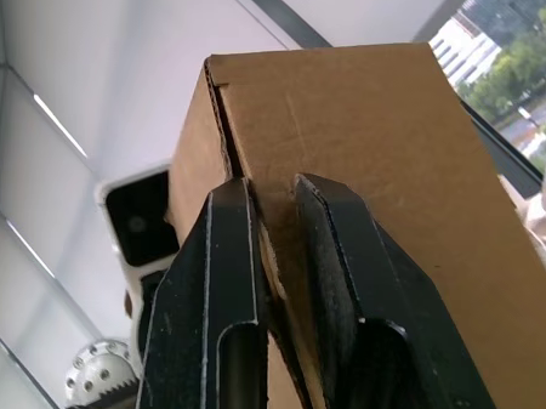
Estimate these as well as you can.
Question: How far is the box at (359, 138) from where the picture was taken (cm)?
Answer: 11.6

Question: How far is the point at (238, 56) from where the picture was taken (cm)?
Answer: 11.8

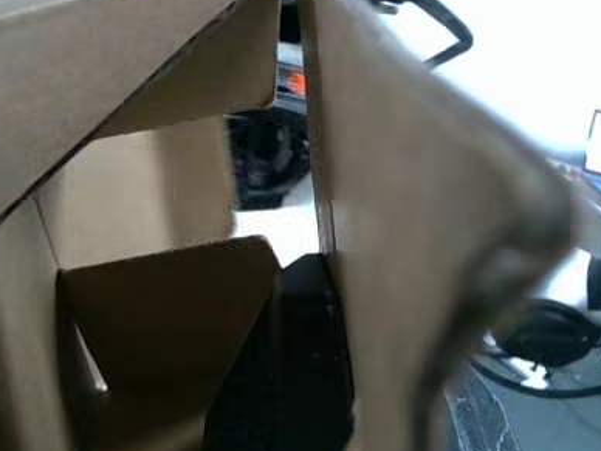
Question: How far is the box wall at (412, 256) from where the picture was taken (cm)?
Answer: 6.0

Question: How far is the point at (386, 160) from where the picture was taken (cm)?
Answer: 6.7

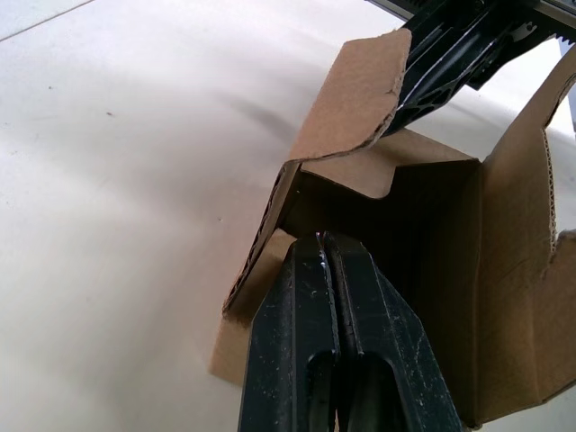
Question: How far is the point at (526, 310) from where the picture was taken (cm)?
Answer: 7.5

Question: How far is the point at (90, 155) from where the picture was taken (cm)?
Answer: 16.2

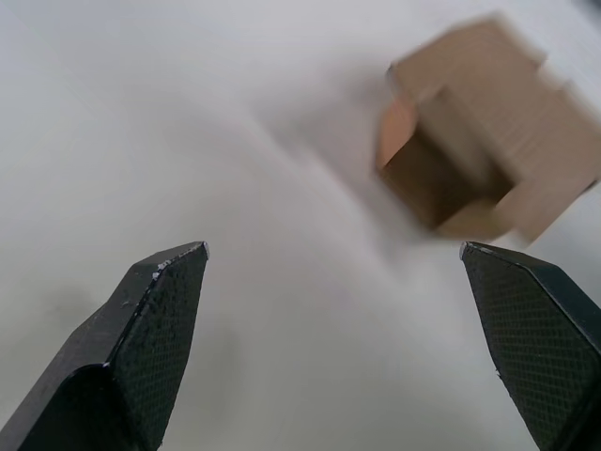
Question: How far is the point at (320, 217) from where the picture was taken (cm)?
Answer: 16.5

Question: How far is the point at (373, 124) from where the picture was taken (cm)?
Answer: 20.3

